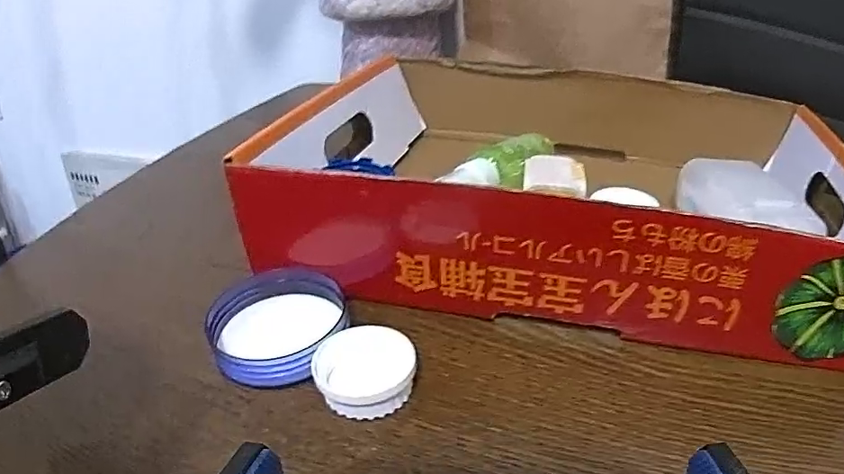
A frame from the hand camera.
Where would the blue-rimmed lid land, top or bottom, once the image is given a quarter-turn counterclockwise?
bottom
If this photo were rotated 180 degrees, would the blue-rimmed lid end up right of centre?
yes
